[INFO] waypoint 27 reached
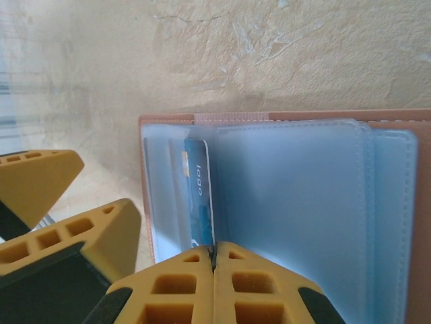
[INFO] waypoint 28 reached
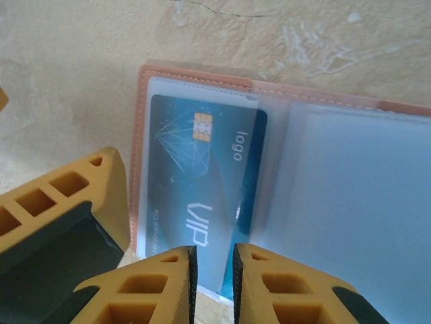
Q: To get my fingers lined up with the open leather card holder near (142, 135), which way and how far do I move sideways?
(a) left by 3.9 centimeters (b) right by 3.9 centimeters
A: (a) left by 3.9 centimeters
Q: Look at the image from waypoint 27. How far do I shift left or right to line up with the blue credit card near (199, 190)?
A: Left by 0.8 centimeters
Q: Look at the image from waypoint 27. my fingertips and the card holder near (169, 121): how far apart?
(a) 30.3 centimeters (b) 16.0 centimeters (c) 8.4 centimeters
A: (c) 8.4 centimeters
